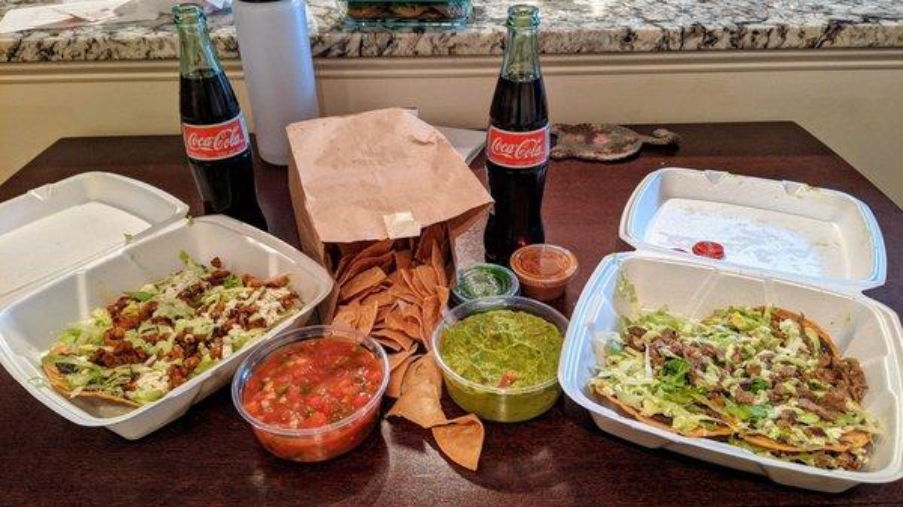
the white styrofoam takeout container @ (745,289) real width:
230 millimeters
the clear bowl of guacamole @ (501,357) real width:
97 millimeters
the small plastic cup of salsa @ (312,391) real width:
109 millimeters
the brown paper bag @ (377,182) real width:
151 millimeters
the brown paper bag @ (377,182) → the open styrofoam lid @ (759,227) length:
362 millimeters
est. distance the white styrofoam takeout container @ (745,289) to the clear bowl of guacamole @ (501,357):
205 millimeters
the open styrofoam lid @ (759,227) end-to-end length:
238 millimeters
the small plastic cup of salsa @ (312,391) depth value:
682 millimeters
